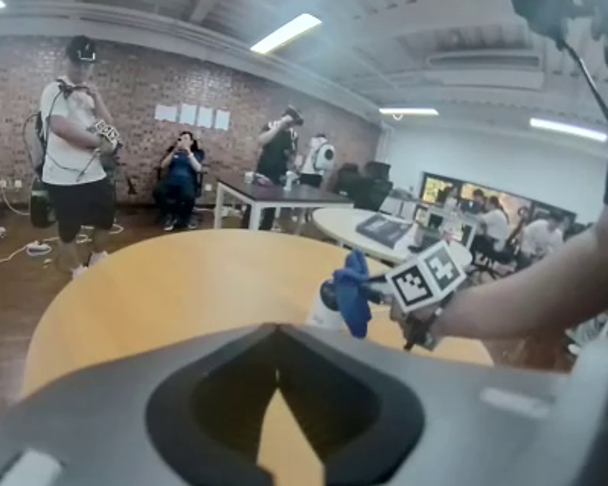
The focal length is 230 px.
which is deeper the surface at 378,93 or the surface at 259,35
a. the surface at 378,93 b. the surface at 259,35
a.
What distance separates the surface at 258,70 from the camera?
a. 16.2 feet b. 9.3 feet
b.
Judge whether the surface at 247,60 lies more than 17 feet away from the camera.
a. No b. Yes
a.
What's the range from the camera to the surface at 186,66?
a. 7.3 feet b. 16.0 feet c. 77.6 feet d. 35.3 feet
a.
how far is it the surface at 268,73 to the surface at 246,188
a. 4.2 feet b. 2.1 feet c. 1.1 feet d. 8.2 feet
d.
